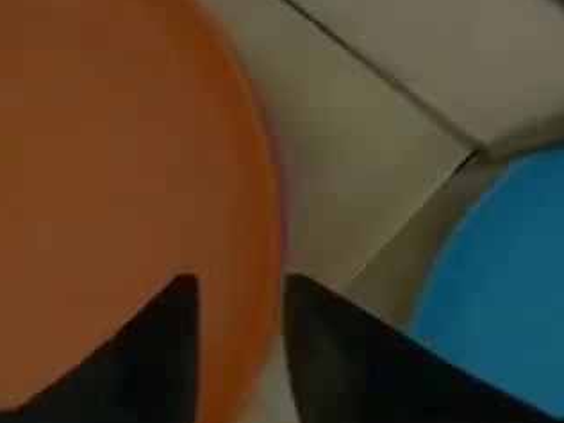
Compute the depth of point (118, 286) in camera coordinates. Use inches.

8.5 in

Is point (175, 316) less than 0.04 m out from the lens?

no

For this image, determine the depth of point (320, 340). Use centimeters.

8.4 cm

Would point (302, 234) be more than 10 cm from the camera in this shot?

yes

